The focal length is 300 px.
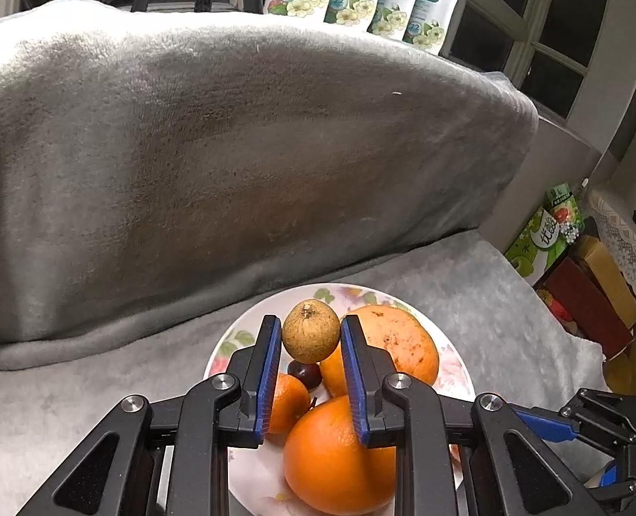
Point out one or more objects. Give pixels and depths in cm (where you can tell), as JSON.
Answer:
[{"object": "dark glossy grape", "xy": [304, 374]}, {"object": "small mandarin", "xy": [287, 399], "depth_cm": 15.1}]

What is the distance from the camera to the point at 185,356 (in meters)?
0.187

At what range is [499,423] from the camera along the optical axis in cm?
5.8

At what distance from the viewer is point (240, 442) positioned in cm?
6.7

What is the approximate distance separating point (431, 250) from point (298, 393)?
0.232 metres

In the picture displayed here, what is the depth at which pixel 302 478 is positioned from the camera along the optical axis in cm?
10.8

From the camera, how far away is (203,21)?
0.310ft

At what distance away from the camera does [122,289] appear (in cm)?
15.7

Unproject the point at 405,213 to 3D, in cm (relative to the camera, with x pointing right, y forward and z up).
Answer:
(7.9, 26.3, 3.9)

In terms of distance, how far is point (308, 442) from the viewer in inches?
4.43

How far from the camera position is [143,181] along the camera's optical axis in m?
0.115

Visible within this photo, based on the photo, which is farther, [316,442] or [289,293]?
[289,293]

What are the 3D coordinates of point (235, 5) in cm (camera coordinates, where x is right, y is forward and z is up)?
(-22.5, 59.7, 69.7)

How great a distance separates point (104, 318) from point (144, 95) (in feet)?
0.512

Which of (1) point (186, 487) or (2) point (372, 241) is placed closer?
(1) point (186, 487)

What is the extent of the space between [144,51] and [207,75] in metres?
0.030

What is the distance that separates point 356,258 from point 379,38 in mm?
186

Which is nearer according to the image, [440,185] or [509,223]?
[440,185]
